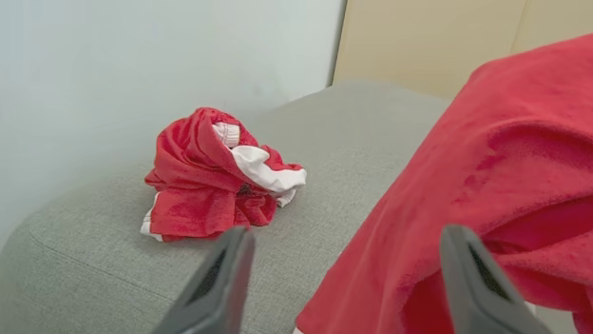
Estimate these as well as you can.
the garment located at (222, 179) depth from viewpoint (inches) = 16.9
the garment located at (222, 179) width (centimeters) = 12.1
